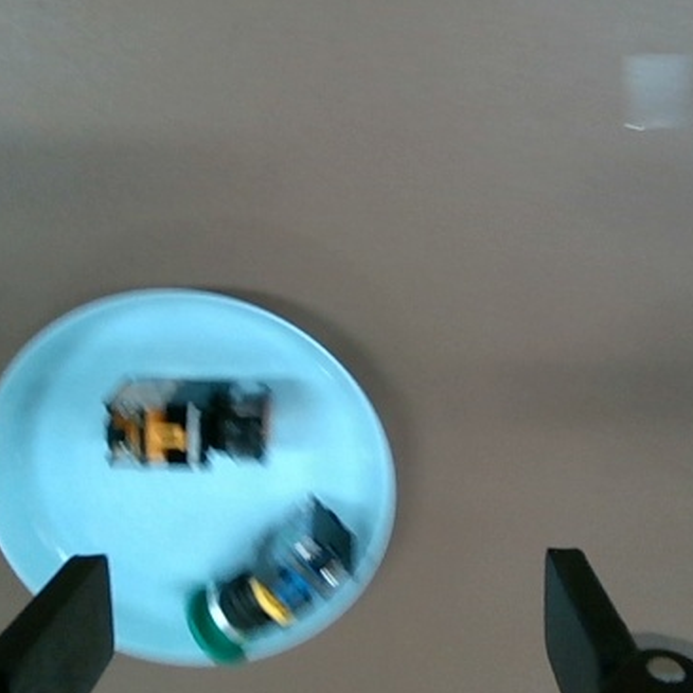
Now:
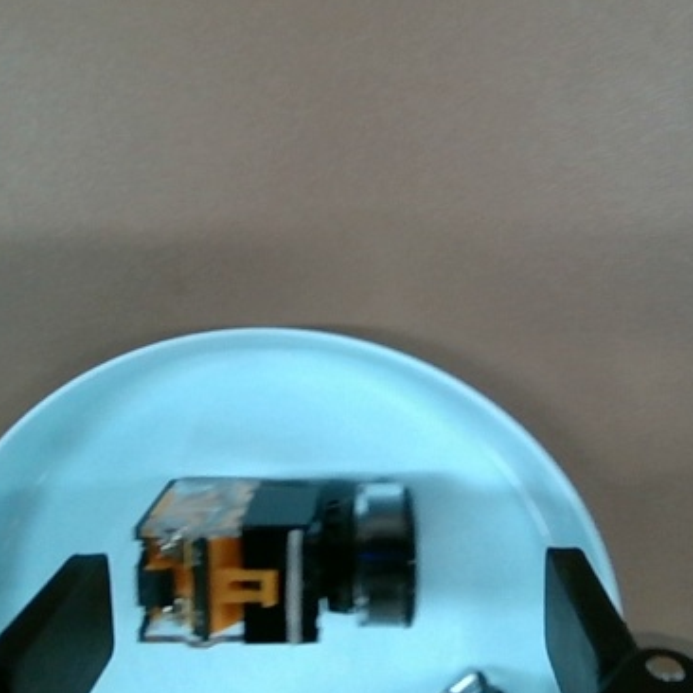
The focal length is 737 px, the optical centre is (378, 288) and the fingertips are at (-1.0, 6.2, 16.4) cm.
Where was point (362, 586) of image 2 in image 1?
[233, 440]
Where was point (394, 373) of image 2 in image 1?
[261, 320]
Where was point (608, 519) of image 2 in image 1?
[395, 411]
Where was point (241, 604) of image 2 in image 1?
[166, 449]
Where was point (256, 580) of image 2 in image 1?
[175, 436]
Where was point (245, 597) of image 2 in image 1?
[169, 445]
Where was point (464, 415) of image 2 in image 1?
[306, 347]
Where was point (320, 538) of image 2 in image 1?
[210, 414]
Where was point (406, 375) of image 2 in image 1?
[267, 321]
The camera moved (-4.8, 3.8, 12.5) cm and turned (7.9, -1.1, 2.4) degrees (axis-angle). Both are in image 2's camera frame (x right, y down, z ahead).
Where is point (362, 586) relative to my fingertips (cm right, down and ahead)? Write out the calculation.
In image 1: (233, 440)
Lens distortion: small
With the camera's turn undone = (233, 440) rotated by (-7.9, 1.1, -2.4) degrees = (251, 555)
Disparity in x = 251 − 362 = -111 px
Pixels from centre = 251 − 378 = -127 px
Depth = (focal length × move right − pixels from centre × move ahead) ÷ disparity = (737 × (-4.8) − (-127) × 12.5) ÷ (-111) = (-3537.6 − (-1587.5)) ÷ (-111) = -1950.1 ÷ (-111) = 17.6 cm
Right of the camera = (x − centre x) × depth ÷ focal length = (362 − 378) × 17.6 ÷ 737 = -0.4 cm
Down from the camera = (y − centre y) × depth ÷ focal length = (586 − 288) × 17.6 ÷ 737 = 7.1 cm
Offset = (right, down, depth) − fingertips = (-0.4, 7.1, 17.6) − (-1.0, 6.2, 16.4) = (0.6, 0.9, 1.2) cm
Between the fingers? maybe
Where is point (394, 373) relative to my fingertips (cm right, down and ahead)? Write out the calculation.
In image 1: (261, 320)
Lens distortion: small
With the camera's turn undone = (261, 320) rotated by (-7.9, 1.1, -2.4) degrees = (277, 427)
Disparity in x = 277 − 394 = -117 px
Pixels from centre = 277 − 378 = -101 px
Depth = (focal length × move right − pixels from centre × move ahead) ÷ disparity = (737 × (-4.8) − (-101) × 12.5) ÷ (-117) = (-3537.6 − (-1262.5)) ÷ (-117) = -2275.1 ÷ (-117) = 19.4 cm
Right of the camera = (x − centre x) × depth ÷ focal length = (394 − 378) × 19.4 ÷ 737 = 0.4 cm
Down from the camera = (y − centre y) × depth ÷ focal length = (373 − 288) × 19.4 ÷ 737 = 2.2 cm
Offset = (right, down, depth) − fingertips = (0.4, 2.2, 19.4) − (-1.0, 6.2, 16.4) = (1.4, -4.0, 3.0) cm
Between the fingers? no
